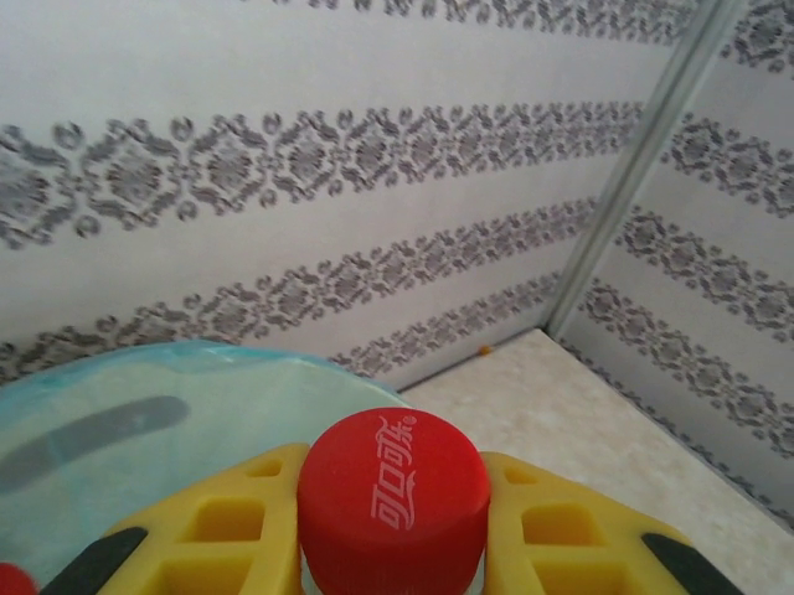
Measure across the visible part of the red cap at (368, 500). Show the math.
True size ≈ 2.8 cm
Opposite edges: (298, 500), (489, 500)
Size in pixels = 489 - 298 = 191 px
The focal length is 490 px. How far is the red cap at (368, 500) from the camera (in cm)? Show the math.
Depth = focal length · true size / size in pixels = 490 · 2.8 / 191 = 7.2 cm
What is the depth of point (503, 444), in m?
0.618
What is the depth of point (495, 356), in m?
0.747
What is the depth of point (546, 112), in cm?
50.9
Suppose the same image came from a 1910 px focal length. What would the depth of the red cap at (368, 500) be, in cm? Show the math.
Depth = focal length · true size / size in pixels = 1910 · 2.8 / 191 = 28.0 cm
